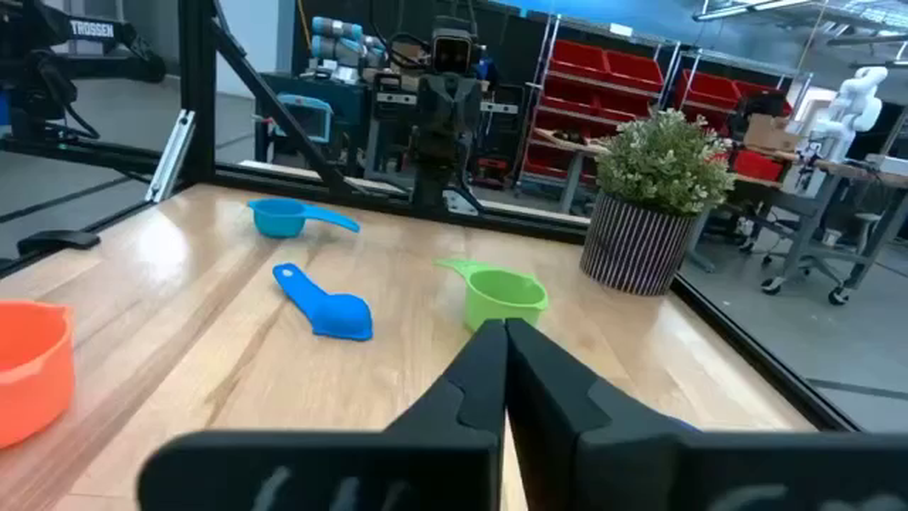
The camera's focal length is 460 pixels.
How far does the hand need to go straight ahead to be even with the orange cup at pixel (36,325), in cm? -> Around 15.4 centimetres
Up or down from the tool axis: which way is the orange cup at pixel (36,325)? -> Down
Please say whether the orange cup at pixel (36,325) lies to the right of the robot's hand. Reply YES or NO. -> NO
